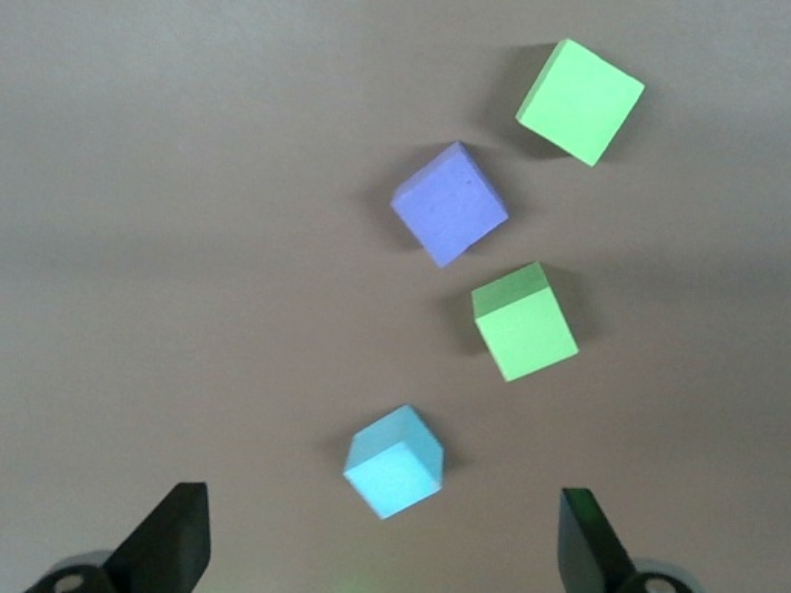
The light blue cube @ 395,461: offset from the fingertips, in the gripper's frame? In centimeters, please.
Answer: left by 1.3, down by 10.9, forward by 32.7
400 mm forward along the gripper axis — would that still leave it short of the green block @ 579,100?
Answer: No
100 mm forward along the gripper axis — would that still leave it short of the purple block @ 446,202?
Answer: Yes
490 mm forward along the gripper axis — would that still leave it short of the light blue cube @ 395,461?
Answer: No
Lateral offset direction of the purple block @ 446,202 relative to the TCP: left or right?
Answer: right
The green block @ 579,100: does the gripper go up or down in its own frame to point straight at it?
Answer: up
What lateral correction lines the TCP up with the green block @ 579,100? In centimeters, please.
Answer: right by 11.4
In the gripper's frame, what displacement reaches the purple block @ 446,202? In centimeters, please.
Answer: right by 2.6, up by 10.3, forward by 26.6
